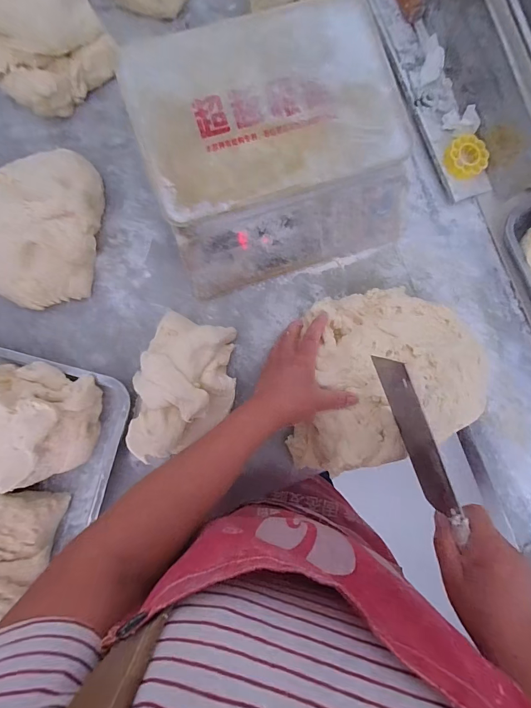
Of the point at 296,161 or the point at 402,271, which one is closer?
the point at 296,161

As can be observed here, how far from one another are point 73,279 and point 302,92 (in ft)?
1.285

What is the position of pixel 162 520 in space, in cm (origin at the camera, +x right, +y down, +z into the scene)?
(-8.6, 13.9, 29.2)

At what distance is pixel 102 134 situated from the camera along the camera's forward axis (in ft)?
1.747

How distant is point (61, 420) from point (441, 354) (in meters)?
0.487

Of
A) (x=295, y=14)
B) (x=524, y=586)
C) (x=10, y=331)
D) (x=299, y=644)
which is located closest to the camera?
(x=299, y=644)

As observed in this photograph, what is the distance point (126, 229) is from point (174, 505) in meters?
0.408

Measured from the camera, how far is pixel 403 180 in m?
0.480

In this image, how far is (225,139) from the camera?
43.9cm

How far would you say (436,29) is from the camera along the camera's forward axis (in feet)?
1.784

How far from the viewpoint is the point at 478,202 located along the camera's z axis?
56.2 centimetres

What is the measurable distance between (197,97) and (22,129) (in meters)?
0.286

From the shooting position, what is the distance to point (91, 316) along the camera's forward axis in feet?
1.708

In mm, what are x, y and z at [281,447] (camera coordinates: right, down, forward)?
(24, 139, 516)

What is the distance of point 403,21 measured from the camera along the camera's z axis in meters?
0.560

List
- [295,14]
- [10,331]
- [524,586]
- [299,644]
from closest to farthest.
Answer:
1. [299,644]
2. [524,586]
3. [295,14]
4. [10,331]

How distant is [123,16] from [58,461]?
639 millimetres

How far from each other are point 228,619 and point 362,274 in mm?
471

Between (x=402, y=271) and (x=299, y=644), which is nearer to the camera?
(x=299, y=644)

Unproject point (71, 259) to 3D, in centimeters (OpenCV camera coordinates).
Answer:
(-26.1, -12.7, 47.6)

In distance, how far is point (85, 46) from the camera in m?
0.483

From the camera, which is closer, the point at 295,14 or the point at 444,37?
the point at 295,14

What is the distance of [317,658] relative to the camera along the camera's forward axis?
201 millimetres
